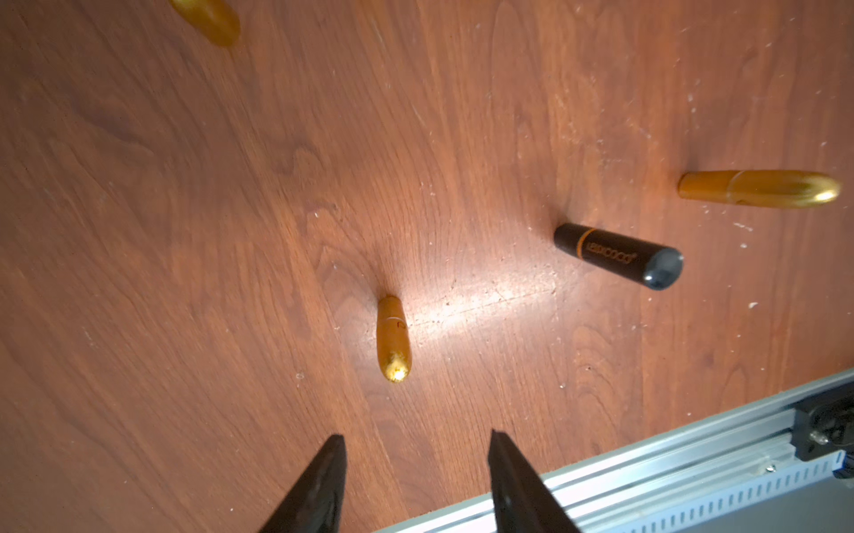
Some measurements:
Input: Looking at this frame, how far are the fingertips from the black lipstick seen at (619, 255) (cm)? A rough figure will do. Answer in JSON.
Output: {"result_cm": 14}
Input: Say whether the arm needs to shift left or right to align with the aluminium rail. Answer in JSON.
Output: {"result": "right"}
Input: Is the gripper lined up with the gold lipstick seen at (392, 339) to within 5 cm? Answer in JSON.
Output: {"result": true}
